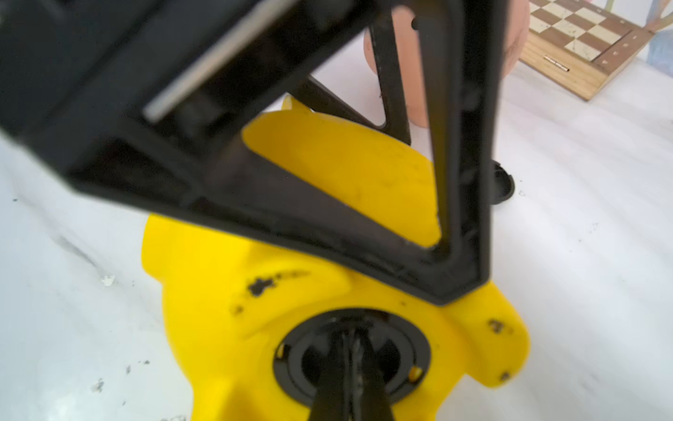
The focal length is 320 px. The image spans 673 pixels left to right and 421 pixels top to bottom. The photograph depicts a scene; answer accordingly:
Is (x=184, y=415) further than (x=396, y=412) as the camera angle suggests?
Yes

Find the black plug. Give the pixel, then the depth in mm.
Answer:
(399, 346), 91 mm

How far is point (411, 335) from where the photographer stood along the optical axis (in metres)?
0.089

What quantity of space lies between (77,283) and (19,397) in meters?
0.045

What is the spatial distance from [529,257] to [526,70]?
0.206 meters

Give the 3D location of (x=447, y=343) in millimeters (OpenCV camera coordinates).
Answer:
(31, 33, 90)

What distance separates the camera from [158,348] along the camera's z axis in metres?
0.156

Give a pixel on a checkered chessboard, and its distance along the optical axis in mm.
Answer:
[577,39], 283 mm

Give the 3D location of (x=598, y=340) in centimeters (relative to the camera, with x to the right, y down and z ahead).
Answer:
(14.0, 6.4, 17.1)

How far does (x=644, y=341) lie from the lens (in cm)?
17.2

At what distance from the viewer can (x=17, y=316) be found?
0.159 meters

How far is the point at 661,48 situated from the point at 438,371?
19.31 inches

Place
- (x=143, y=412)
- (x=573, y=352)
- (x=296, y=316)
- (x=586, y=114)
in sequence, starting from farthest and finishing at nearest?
(x=586, y=114) > (x=573, y=352) > (x=143, y=412) > (x=296, y=316)

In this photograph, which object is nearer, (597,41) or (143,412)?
(143,412)

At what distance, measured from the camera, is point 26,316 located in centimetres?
15.9

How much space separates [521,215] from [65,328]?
0.850ft

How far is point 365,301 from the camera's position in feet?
0.263

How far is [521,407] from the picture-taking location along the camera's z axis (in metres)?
0.153

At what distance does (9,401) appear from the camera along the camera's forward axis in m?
0.143
